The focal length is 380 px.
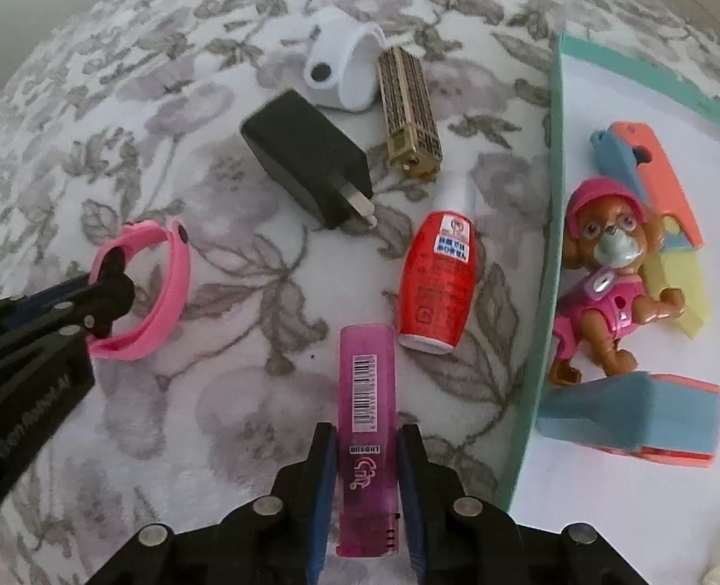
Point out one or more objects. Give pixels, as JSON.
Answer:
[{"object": "green tray", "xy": [532, 363]}]

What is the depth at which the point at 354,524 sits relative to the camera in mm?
103

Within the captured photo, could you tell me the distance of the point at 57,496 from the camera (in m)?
0.15

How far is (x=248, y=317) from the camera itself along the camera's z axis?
0.16m

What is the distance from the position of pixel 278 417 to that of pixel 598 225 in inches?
5.79

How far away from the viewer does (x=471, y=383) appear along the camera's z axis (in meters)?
0.14

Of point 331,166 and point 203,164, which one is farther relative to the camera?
point 203,164

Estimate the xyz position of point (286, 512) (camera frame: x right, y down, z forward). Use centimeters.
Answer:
(-1.6, 4.7, 7.2)

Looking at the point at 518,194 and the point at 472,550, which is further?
the point at 518,194

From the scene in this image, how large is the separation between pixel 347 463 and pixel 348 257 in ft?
0.28

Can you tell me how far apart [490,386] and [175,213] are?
17.8 cm

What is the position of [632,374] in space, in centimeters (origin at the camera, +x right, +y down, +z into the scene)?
(6.5, 1.8, 7.2)

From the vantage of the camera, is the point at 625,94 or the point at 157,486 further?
the point at 625,94

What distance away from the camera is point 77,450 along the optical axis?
15.3 cm

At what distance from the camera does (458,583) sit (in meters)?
0.06

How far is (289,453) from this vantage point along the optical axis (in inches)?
5.56

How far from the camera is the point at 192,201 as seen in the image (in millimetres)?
187

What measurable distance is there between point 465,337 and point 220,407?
0.351 ft
